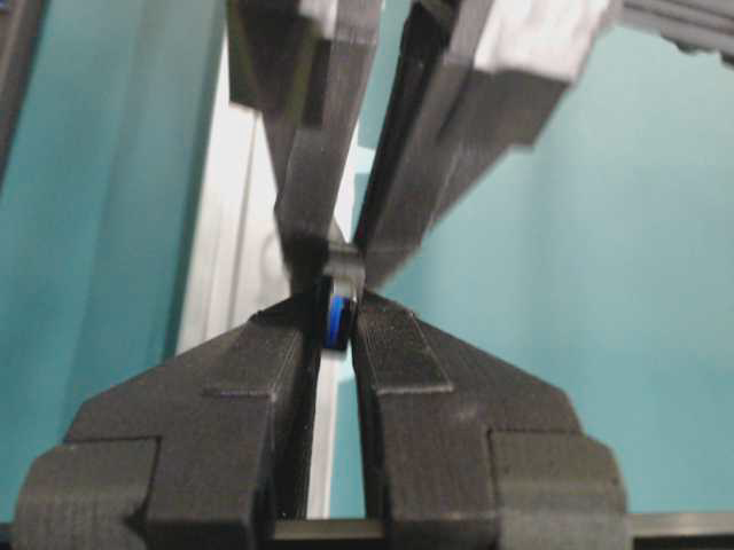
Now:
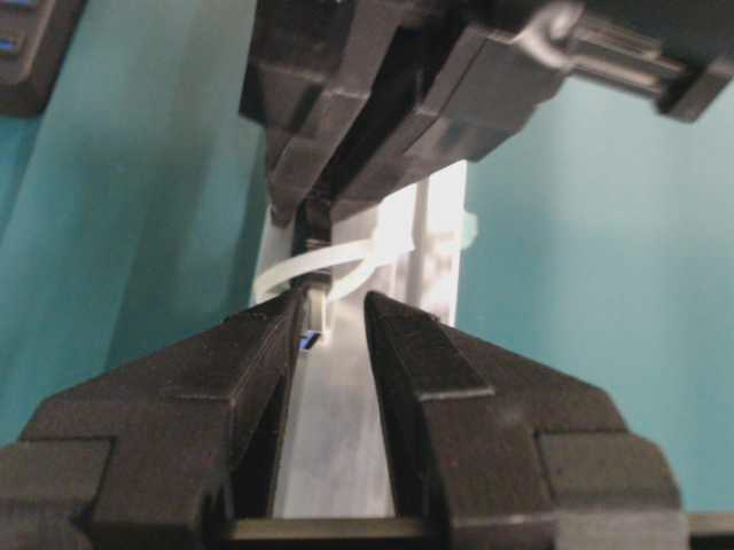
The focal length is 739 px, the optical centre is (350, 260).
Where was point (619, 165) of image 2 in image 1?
[495, 292]
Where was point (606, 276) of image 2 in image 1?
hidden
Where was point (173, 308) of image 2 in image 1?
hidden
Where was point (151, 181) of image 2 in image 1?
[87, 334]
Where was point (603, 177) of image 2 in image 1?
[480, 303]
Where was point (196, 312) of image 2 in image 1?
hidden
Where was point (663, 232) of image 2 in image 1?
[529, 352]
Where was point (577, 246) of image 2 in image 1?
hidden
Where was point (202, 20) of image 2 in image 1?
[126, 170]
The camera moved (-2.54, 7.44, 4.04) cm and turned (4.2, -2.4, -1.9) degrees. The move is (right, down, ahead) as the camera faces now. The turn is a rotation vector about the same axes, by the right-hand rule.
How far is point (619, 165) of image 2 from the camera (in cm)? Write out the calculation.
In image 1: (495, 292)
Lens distortion: small
Without the rotation = (495, 292) rotated by (-4.2, 2.4, 1.9) degrees = (526, 352)
Disparity in y = 352 − 165 = 187 px
Pixels from centre = 352 − 260 = 92 px
Depth = (focal length × move down − pixels from centre × move ahead) ÷ disparity = (739 × 7.44 − 92 × 4.04) ÷ 187 = (5498.16 − 371.68) ÷ 187 = 5126.48 ÷ 187 = 27.4 cm
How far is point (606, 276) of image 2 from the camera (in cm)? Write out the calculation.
In image 1: hidden, so can't triangulate
Depth by eye ≈ 25.5 cm
